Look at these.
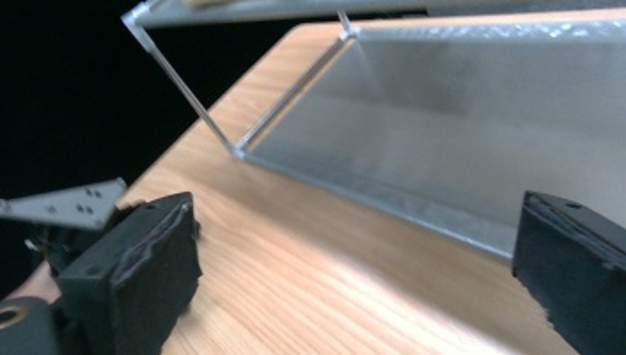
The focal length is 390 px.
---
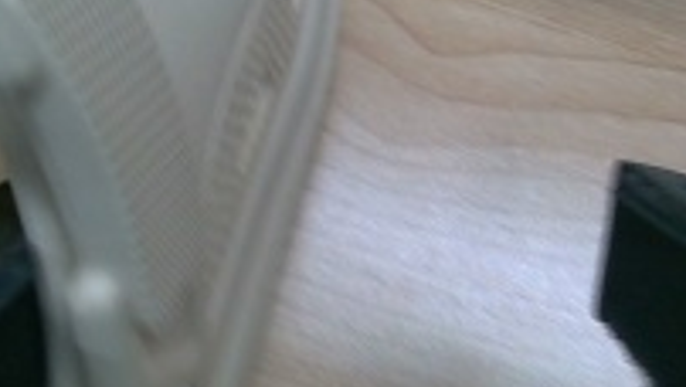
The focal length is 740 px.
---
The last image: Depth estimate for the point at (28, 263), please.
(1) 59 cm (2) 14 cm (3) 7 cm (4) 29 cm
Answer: 3
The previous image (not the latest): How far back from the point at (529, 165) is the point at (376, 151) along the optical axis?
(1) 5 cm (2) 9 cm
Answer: 2
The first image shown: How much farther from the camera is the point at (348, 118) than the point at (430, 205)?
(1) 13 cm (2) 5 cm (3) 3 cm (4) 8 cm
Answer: 1
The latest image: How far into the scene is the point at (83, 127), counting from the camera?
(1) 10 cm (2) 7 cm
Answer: 2
